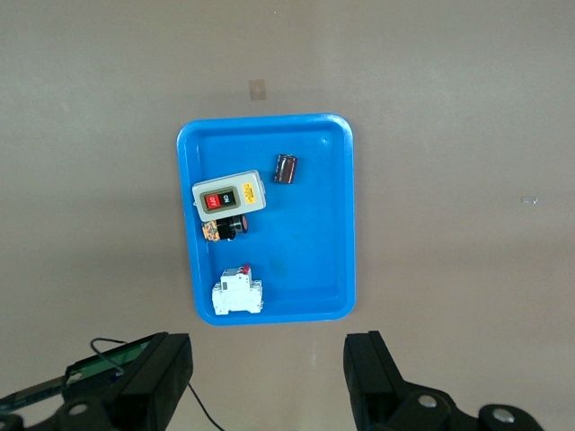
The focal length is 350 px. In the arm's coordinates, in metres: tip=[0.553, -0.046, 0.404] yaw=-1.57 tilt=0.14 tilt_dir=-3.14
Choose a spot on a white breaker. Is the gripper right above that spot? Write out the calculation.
White breaker: pixel (238, 294)
Spot straight below the gripper: (283, 199)
Error right in the image ≈ -0.074 m
Error up in the image ≈ -0.147 m
Image right, in the arm's axes = (cos(yaw), sin(yaw)) = (cos(-1.57), sin(-1.57)) = (0.001, -1.000)
Image up, in the arm's axes = (-sin(yaw), cos(yaw)) = (1.000, 0.001)
Move = error right × image right + error up × image up = -0.074 × (0.001, -1.000) + (-0.147) × (1.000, 0.001) = (-0.147, 0.074) m
Goal = tip + move = (0.553, -0.046) + (-0.147, 0.074) = (0.406, 0.028) m
Length of the move = √((-0.147)² + 0.074²) = 0.165 m
Lined up (within 0.02 m)? 0.165 ≥ 0.02, so no
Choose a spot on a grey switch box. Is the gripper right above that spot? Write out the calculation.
Grey switch box: pixel (230, 195)
Spot straight below the gripper: (283, 199)
Error right in the image ≈ -0.076 m
Error up in the image ≈ 0.017 m
Image right, in the arm's axes = (cos(yaw), sin(yaw)) = (cos(-1.57), sin(-1.57)) = (0.001, -1.000)
Image up, in the arm's axes = (-sin(yaw), cos(yaw)) = (1.000, 0.001)
Move = error right × image right + error up × image up = -0.076 × (0.001, -1.000) + 0.017 × (1.000, 0.001) = (0.017, 0.076) m
Goal = tip + move = (0.553, -0.046) + (0.017, 0.076) = (0.570, 0.030) m
Length of the move = √(0.017² + 0.076²) = 0.078 m
Lined up (within 0.02 m)? 0.078 ≥ 0.02, so no
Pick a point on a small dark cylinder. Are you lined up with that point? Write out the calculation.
Small dark cylinder: pixel (287, 170)
Spot straight below the gripper: (283, 199)
Error right in the image ≈ 0.007 m
Error up in the image ≈ 0.050 m
Image right, in the arm's axes = (cos(yaw), sin(yaw)) = (cos(-1.57), sin(-1.57)) = (0.001, -1.000)
Image up, in the arm's axes = (-sin(yaw), cos(yaw)) = (1.000, 0.001)
Move = error right × image right + error up × image up = 0.007 × (0.001, -1.000) + 0.050 × (1.000, 0.001) = (0.050, -0.007) m
Goal = tip + move = (0.553, -0.046) + (0.050, -0.007) = (0.603, -0.053) m
Length of the move = √(0.050² + (-0.007)²) = 0.050 m
Lined up (within 0.02 m)? 0.050 ≥ 0.02, so no
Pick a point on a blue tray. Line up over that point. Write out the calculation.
Blue tray: pixel (315, 224)
Spot straight below the gripper: (283, 199)
Error right in the image ≈ 0.052 m
Error up in the image ≈ -0.043 m
Image right, in the arm's axes = (cos(yaw), sin(yaw)) = (cos(-1.57), sin(-1.57)) = (0.001, -1.000)
Image up, in the arm's axes = (-sin(yaw), cos(yaw)) = (1.000, 0.001)
Move = error right × image right + error up × image up = 0.052 × (0.001, -1.000) + (-0.043) × (1.000, 0.001) = (-0.043, -0.052) m
Goal = tip + move = (0.553, -0.046) + (-0.043, -0.052) = (0.510, -0.098) m
Length of the move = √((-0.043)² + (-0.052)²) = 0.067 m
Lined up to begin with (within 0.02 m)? 0.067 ≥ 0.02, so no
